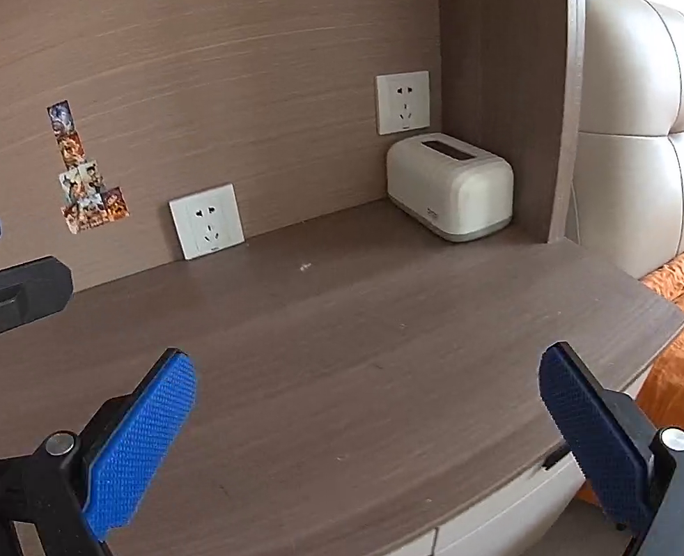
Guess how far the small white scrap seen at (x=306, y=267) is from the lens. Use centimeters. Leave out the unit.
50.6
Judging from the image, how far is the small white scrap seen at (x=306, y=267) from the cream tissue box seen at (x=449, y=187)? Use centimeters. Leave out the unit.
19.1
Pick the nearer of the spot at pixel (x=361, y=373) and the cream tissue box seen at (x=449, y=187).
spot at pixel (x=361, y=373)
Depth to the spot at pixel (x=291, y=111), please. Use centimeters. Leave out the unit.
50.8
